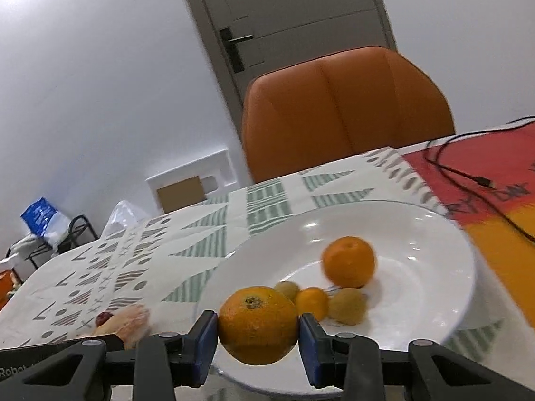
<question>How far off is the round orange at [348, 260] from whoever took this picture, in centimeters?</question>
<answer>Approx. 25.8 centimeters</answer>
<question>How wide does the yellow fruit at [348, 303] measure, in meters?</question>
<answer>Approx. 0.026 meters</answer>
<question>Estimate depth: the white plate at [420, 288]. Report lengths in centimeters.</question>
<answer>Approx. 23.7 centimeters</answer>
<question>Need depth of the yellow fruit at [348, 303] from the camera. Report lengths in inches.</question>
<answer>Approx. 9.2 inches</answer>
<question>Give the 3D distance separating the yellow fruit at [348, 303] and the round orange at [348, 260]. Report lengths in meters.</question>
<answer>Approx. 0.037 meters</answer>
